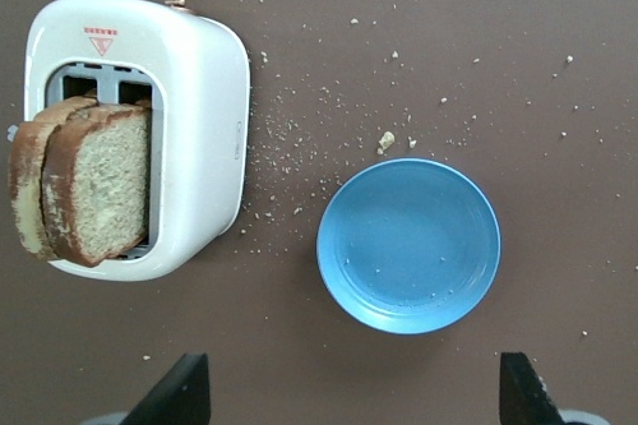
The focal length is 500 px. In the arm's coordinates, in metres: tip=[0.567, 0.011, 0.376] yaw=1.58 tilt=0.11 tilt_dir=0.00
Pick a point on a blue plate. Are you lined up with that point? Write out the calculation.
Blue plate: at (410, 229)
Going straight down, the gripper lands at: (377, 167)
Error right in the image ≈ 0.034 m
Error up in the image ≈ -0.074 m
Image right, in the arm's axes = (cos(yaw), sin(yaw)) = (cos(1.58), sin(1.58)) = (-0.009, 1.000)
Image up, in the arm's axes = (-sin(yaw), cos(yaw)) = (-1.000, -0.009)
Move = error right * image right + error up * image up = 0.034 * (-0.009, 1.000) + (-0.074) * (-1.000, -0.009) = (0.074, 0.035) m
Goal = tip + move = (0.567, 0.011) + (0.074, 0.035) = (0.641, 0.046) m
Length of the move = sqrt(0.074^2 + 0.035^2) = 0.082 m
Lined up (within 0.02 m)? 0.082 >= 0.02, so no
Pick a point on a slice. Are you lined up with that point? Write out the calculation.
Slice: at (97, 157)
Going straight down, the gripper lands at: (377, 167)
Error right in the image ≈ -0.182 m
Error up in the image ≈ 0.045 m
Image right, in the arm's axes = (cos(yaw), sin(yaw)) = (cos(1.58), sin(1.58)) = (-0.009, 1.000)
Image up, in the arm's axes = (-sin(yaw), cos(yaw)) = (-1.000, -0.009)
Move = error right * image right + error up * image up = -0.182 * (-0.009, 1.000) + 0.045 * (-1.000, -0.009) = (-0.043, -0.182) m
Goal = tip + move = (0.567, 0.011) + (-0.043, -0.182) = (0.524, -0.171) m
Length of the move = sqrt((-0.043)^2 + (-0.182)^2) = 0.187 m
Lined up (within 0.02 m)? 0.187 >= 0.02, so no
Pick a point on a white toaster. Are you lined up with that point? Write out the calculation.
White toaster: at (129, 49)
Going straight down, the gripper lands at: (377, 167)
Error right in the image ≈ -0.175 m
Error up in the image ≈ 0.118 m
Image right, in the arm's axes = (cos(yaw), sin(yaw)) = (cos(1.58), sin(1.58)) = (-0.009, 1.000)
Image up, in the arm's axes = (-sin(yaw), cos(yaw)) = (-1.000, -0.009)
Move = error right * image right + error up * image up = -0.175 * (-0.009, 1.000) + 0.118 * (-1.000, -0.009) = (-0.116, -0.176) m
Goal = tip + move = (0.567, 0.011) + (-0.116, -0.176) = (0.451, -0.165) m
Length of the move = sqrt((-0.116)^2 + (-0.176)^2) = 0.211 m
Lined up (within 0.02 m)? 0.211 >= 0.02, so no
